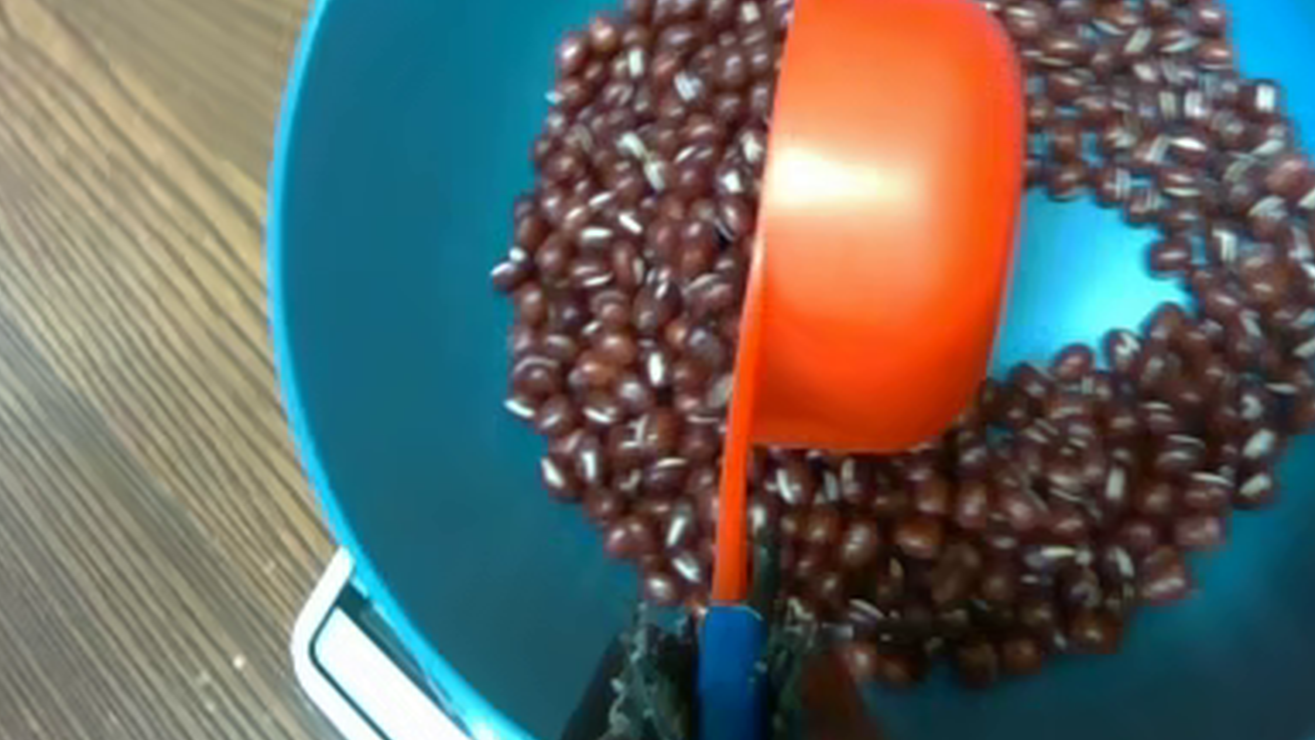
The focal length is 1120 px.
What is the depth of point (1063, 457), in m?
0.17
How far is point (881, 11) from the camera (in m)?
0.13
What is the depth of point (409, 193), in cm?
17.8
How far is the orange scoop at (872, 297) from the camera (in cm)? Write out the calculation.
Physical size ≈ 2.9 cm
Endpoints: (750, 279), (998, 316)
Size in pixels = √((998 − 750)² + (316 − 279)²) = 251 px
Depth = focal length × physical size ÷ size in pixels = 1120 × 2.9 ÷ 251 = 12.9 cm
